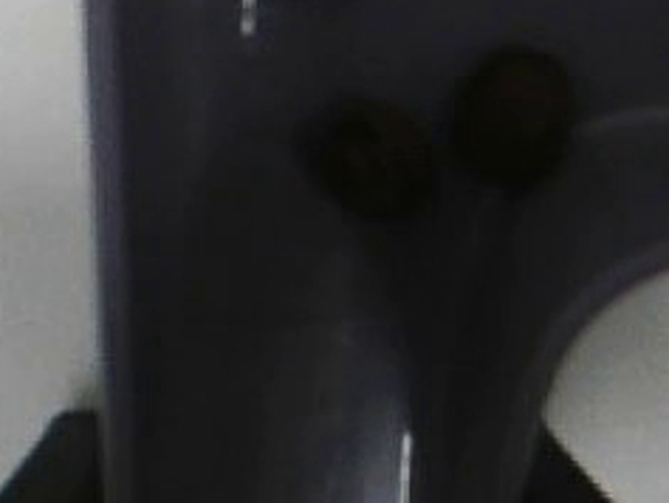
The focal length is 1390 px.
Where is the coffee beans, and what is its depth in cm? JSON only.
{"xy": [520, 114], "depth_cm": 11.3}
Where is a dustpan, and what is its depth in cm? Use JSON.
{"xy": [297, 385], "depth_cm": 12.1}
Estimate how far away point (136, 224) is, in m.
0.117
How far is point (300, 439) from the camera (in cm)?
12.2
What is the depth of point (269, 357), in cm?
12.1
